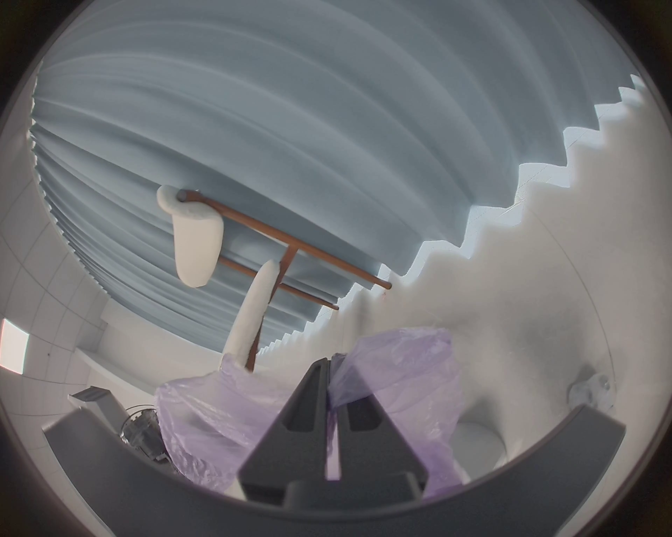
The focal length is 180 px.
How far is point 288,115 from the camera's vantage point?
10.68 inches

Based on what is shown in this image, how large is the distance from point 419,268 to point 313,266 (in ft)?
1.341

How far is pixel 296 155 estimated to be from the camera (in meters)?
0.399

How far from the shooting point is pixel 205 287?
0.830 meters

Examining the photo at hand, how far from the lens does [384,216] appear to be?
514 mm

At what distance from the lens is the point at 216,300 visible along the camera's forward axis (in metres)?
0.980

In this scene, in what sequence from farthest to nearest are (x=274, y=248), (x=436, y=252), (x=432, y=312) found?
(x=274, y=248), (x=436, y=252), (x=432, y=312)

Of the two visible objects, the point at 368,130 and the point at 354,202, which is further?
the point at 354,202

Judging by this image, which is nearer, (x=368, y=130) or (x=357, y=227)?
(x=368, y=130)

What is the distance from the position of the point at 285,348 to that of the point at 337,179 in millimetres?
1238

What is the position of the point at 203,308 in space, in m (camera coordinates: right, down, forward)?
(-0.969, 0.284, 1.133)

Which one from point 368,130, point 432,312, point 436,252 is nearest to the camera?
point 368,130

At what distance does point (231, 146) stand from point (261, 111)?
0.114 m

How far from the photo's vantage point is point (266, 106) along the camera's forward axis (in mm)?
270

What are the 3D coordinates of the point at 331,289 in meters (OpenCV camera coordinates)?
(-0.023, 0.090, 0.834)

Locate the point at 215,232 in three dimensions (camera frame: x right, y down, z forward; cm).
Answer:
(-37.9, -11.6, 50.0)

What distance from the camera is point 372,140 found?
0.307 meters

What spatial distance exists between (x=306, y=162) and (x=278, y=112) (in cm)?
14.6

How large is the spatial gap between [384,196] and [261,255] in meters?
0.509

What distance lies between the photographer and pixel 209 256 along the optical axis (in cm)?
58.3

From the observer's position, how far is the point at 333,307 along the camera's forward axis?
35.71 inches

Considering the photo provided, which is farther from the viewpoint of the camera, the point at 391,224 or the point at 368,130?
the point at 391,224

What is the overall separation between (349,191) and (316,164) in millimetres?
110
